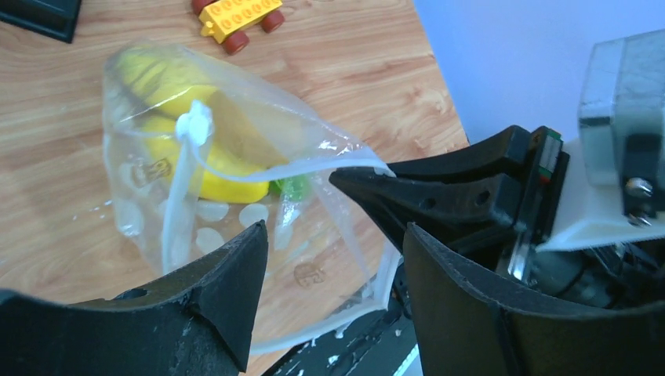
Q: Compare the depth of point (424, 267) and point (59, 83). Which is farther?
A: Point (59, 83).
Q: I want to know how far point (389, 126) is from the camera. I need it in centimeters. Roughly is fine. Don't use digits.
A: Fifty-two centimetres.
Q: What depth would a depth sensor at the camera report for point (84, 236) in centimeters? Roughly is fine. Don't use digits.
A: Twenty-seven centimetres.
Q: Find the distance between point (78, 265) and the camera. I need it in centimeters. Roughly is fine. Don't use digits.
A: Twenty-six centimetres.
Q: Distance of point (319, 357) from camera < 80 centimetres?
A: Yep.
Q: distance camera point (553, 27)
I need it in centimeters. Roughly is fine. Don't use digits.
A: Fifty-five centimetres.
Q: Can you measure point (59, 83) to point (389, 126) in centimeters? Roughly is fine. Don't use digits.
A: Thirty-nine centimetres.
